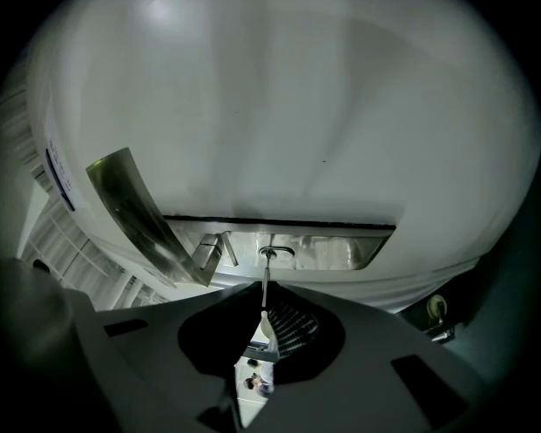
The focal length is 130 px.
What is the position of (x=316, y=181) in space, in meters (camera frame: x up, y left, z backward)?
(0.025, -0.034, -0.092)

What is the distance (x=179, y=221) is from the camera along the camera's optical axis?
13.2 cm

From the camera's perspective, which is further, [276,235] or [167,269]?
[276,235]

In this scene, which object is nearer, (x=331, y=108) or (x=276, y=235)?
(x=331, y=108)

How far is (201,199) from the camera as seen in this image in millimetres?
114

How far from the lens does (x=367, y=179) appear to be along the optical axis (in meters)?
0.084

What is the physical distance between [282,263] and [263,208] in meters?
0.077

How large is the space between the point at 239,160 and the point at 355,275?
224mm

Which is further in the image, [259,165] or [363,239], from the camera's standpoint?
[363,239]

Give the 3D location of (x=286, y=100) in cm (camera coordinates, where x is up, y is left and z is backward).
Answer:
(6.7, -0.9, -6.1)

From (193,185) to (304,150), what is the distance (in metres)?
0.094

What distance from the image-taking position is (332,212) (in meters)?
0.107

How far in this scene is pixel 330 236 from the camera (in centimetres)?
11.6

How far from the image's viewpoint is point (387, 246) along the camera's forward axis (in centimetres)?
12.7

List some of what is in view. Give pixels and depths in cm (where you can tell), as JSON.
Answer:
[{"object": "key", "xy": [266, 272]}, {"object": "lock", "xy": [276, 253], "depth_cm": 14.2}]

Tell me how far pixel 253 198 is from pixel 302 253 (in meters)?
0.080

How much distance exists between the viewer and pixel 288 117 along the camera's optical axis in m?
0.067

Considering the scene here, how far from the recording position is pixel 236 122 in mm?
72
